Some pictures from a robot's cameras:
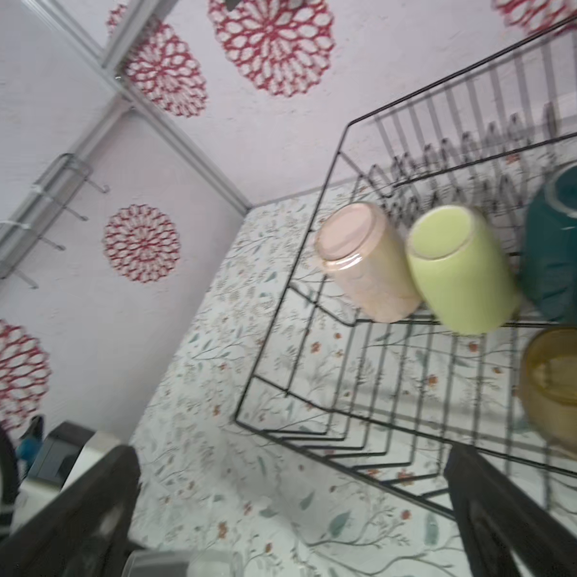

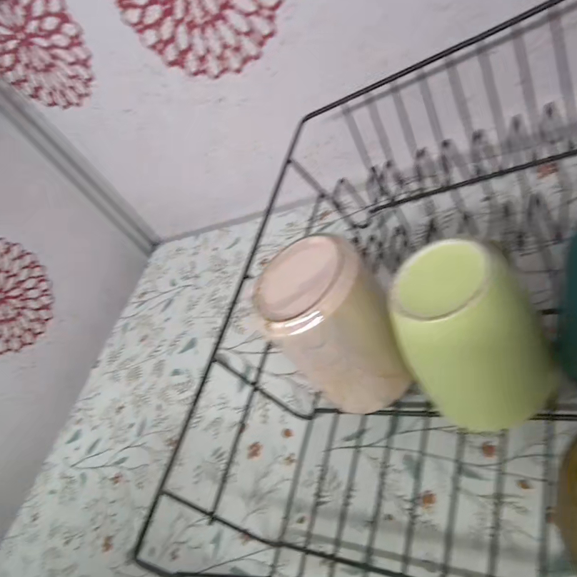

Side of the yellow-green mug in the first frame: right.
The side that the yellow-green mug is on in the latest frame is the right.
